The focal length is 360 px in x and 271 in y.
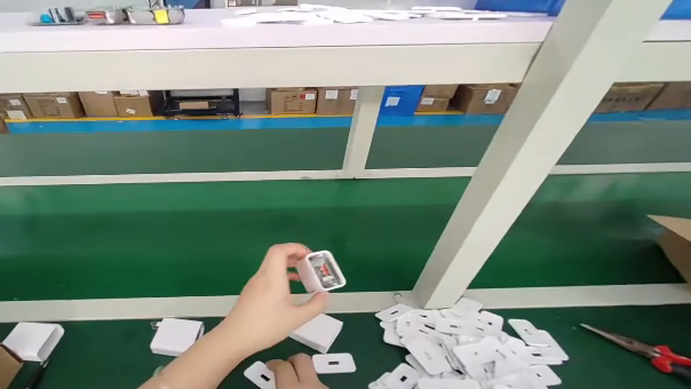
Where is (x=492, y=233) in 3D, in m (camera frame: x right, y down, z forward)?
(0.152, 0.055, 0.450)

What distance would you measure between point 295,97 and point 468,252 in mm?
3075

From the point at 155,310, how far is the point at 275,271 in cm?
23.0

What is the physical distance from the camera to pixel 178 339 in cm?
42.1

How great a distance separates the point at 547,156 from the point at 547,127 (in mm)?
40

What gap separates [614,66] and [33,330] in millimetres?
687

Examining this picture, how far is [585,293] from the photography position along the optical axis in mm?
647

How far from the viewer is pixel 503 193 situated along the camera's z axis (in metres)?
0.404

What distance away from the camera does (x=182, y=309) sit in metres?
0.467

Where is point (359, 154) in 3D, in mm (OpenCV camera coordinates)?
(26, -121, 850)

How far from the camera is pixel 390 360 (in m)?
0.476

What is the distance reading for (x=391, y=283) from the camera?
1136 mm

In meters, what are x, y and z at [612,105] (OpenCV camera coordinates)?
(2.411, -1.123, 4.122)

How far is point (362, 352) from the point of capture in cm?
48.0

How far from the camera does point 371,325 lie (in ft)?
1.702

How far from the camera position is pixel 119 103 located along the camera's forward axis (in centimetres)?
290.1
